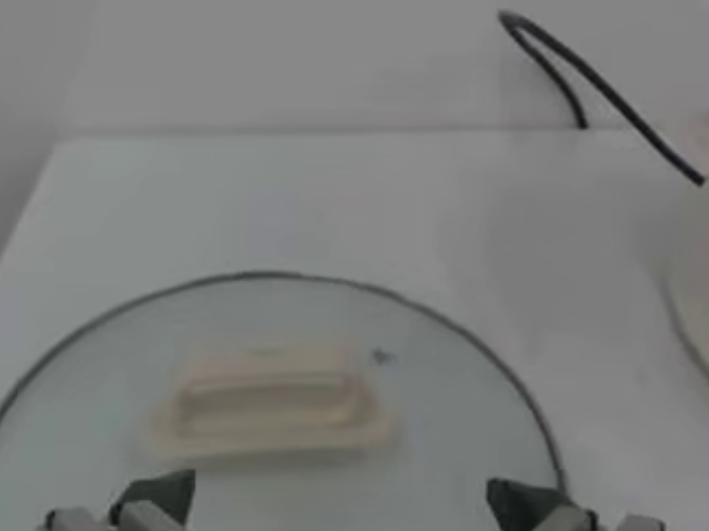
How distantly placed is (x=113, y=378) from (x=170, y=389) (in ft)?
0.229

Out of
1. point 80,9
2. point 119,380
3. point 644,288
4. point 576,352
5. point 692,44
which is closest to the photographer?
point 119,380

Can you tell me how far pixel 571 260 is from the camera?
0.484 m

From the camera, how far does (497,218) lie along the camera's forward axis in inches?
20.42

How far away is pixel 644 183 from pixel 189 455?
423mm

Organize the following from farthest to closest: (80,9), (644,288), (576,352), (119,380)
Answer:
(80,9) → (644,288) → (576,352) → (119,380)

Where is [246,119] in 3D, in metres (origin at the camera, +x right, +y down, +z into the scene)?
(-0.087, -0.116, 0.585)

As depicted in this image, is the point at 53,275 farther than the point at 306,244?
No

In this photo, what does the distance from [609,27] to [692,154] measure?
10.60 inches

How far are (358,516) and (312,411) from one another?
49mm

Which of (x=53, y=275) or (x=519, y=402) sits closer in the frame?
(x=519, y=402)

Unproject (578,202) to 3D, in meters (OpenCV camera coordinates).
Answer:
(0.161, -0.044, 0.544)

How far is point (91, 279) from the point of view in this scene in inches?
16.91

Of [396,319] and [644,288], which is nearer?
[396,319]

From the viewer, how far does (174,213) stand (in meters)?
0.493

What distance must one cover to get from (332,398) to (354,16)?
344 millimetres

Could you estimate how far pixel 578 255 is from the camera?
48.7cm

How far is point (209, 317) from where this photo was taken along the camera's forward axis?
402 millimetres

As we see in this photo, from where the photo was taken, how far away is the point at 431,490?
320 mm

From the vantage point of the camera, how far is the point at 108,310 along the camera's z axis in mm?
408

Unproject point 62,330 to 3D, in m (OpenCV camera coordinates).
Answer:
(-0.163, 0.036, 0.392)

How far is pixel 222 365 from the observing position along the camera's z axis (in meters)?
0.304

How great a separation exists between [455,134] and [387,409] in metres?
0.342
